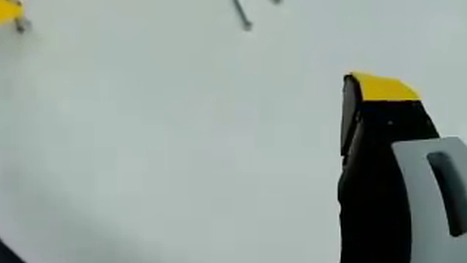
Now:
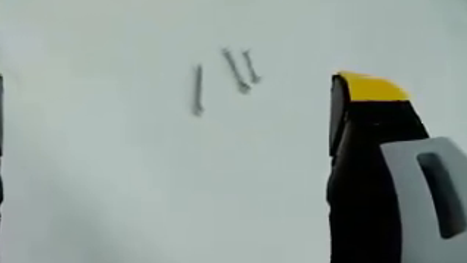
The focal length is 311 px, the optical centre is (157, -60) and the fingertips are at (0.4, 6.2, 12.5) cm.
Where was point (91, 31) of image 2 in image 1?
out of view
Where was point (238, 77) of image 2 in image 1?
out of view
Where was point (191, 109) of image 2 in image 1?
[239, 25]
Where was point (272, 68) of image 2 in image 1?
out of view
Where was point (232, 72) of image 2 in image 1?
out of view
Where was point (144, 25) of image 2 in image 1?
out of view
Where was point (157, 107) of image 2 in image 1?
[210, 33]
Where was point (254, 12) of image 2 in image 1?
out of view
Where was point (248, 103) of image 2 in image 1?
[284, 12]
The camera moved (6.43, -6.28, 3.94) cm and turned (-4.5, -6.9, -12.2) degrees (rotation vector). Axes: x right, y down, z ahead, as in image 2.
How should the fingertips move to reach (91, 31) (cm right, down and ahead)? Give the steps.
In image 1: out of view, so can't triangulate
Depth by eye: about 31.1 cm
Right of the camera: about -6.9 cm
Down from the camera: about 9.6 cm
Offset = (right, down, depth) - fingertips = (-6.9, 9.6, 31.1) - (0.4, 6.2, 12.5) = (-7.3, 3.4, 18.6) cm
Would closing now pinch that exact spot? no
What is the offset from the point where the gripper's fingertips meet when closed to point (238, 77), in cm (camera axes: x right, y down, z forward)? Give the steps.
In image 1: out of view, so can't triangulate
Depth by eye: about 25.2 cm
Right of the camera: about 7.2 cm
Down from the camera: about 12.2 cm
Offset = (right, down, depth) - fingertips = (7.2, 12.2, 25.2) - (0.4, 6.2, 12.5) = (6.8, 6.0, 12.7) cm
Would closing now pinch that exact spot? no
